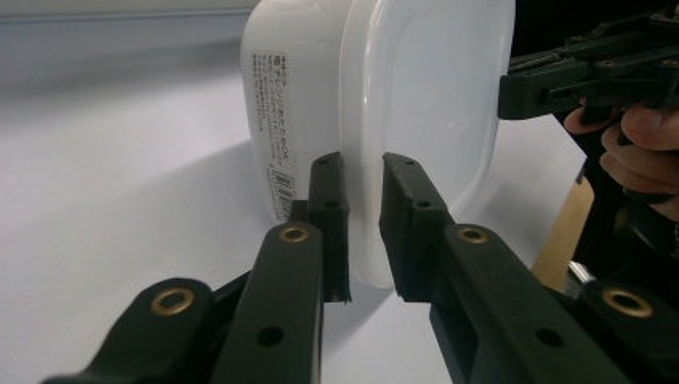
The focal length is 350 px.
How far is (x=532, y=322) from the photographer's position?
5.3cm

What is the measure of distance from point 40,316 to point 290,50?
121mm

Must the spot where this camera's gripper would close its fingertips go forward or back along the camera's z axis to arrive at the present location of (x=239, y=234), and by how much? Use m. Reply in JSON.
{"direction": "forward", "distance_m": 0.046}

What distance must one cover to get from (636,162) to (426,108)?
14.2cm

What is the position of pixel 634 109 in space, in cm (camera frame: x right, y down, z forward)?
(15.1, -4.2, 17.7)

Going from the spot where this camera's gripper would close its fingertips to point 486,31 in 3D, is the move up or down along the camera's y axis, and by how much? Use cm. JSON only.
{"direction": "up", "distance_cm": 8.0}

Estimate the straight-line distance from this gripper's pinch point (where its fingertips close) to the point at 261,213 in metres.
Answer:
0.075

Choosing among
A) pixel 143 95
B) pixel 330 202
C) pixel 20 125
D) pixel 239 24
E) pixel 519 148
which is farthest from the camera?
pixel 519 148

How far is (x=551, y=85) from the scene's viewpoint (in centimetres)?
16.9

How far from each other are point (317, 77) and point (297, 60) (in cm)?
1.2

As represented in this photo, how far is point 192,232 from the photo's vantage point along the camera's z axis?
5.82 inches

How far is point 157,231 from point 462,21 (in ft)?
0.524

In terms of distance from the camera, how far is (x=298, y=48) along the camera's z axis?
12.2 cm

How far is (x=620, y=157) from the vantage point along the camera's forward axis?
21.3 centimetres

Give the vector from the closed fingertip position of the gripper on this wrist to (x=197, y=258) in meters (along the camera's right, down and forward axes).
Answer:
(-0.069, 0.026, 0.032)

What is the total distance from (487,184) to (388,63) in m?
0.212

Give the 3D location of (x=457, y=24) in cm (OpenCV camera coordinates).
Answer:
(5.3, -7.6, 15.6)

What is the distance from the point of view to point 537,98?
0.172m

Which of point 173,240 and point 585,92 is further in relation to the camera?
point 585,92

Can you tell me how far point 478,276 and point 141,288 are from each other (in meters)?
0.120

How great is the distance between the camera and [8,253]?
0.114 metres

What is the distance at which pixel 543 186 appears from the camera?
1.120ft

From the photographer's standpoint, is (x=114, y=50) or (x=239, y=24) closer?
(x=114, y=50)

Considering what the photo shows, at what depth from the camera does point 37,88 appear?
143 millimetres

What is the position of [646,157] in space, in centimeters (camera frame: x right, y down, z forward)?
(18.0, -2.0, 20.2)

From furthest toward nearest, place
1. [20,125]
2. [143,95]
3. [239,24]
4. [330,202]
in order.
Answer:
1. [239,24]
2. [143,95]
3. [20,125]
4. [330,202]

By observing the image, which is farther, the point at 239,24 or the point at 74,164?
the point at 239,24
